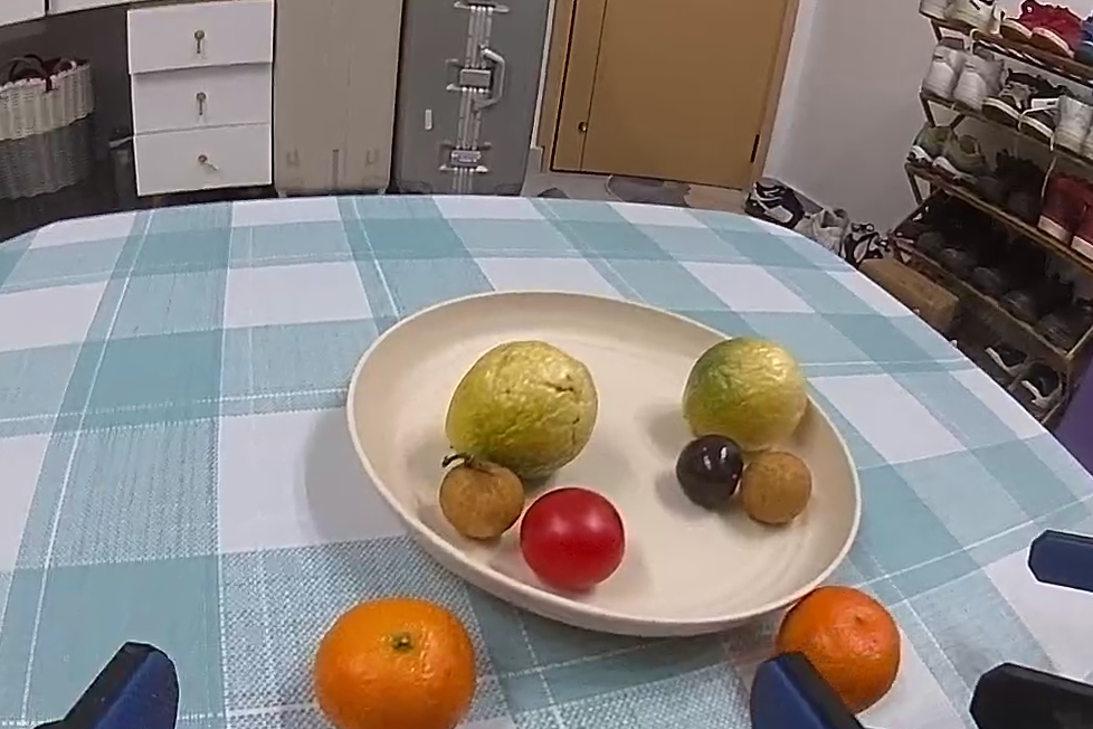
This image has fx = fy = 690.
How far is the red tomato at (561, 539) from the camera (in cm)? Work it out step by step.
True size ≈ 3.9 cm
Edge pixels: (520, 539), (625, 539)
Size in pixels = 625 - 520 = 105 px
Distance from the camera = focal length * true size / size in pixels = 690 * 3.9 / 105 = 25.6 cm
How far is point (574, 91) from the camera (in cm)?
231.1
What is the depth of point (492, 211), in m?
0.589
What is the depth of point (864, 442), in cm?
37.0
